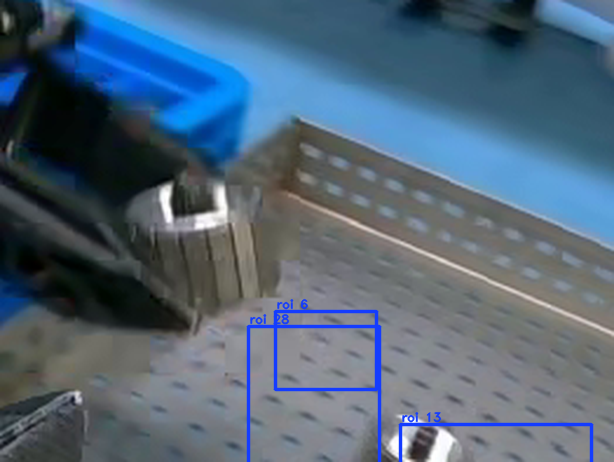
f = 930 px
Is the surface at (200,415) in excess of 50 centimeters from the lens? no
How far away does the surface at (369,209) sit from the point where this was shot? around 45.5 centimeters
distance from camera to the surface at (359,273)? around 42.3 centimeters
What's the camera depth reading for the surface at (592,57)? around 74.7 centimeters
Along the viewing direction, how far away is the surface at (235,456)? around 31.1 centimeters
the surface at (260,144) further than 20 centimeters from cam yes
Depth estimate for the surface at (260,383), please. around 34.6 centimeters
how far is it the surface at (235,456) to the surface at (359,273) around 13.5 centimeters
